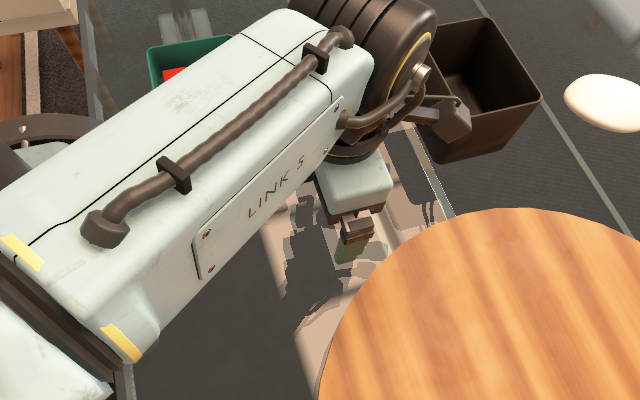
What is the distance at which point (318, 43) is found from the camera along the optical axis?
0.19 metres

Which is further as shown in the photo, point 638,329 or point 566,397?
point 638,329

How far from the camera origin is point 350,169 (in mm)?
313

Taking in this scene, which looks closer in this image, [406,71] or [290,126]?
[290,126]

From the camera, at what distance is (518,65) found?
436 millimetres

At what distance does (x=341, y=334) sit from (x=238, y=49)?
0.930 feet

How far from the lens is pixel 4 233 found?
0.12 m

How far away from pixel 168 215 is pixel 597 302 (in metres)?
0.43

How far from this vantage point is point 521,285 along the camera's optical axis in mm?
421

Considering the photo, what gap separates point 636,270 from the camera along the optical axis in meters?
0.44

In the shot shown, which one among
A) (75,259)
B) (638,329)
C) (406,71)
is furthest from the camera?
(638,329)

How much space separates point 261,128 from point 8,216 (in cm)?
8.5

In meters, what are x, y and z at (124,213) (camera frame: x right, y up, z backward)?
(-0.059, -0.004, -0.129)

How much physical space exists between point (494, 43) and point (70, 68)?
56.63 inches

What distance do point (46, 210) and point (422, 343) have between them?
0.34 meters

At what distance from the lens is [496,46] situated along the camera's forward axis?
1.513 ft

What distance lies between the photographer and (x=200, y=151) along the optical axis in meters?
0.14

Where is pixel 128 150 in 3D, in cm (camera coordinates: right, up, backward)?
(-6.6, 1.7, -14.8)

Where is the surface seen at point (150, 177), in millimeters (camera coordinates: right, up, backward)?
(-53, 7, -135)

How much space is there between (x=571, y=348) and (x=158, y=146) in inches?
16.14

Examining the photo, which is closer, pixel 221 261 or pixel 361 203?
pixel 221 261

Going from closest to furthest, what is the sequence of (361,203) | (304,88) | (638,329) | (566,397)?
(304,88) → (361,203) → (566,397) → (638,329)

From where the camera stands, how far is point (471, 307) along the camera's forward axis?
40.8 cm
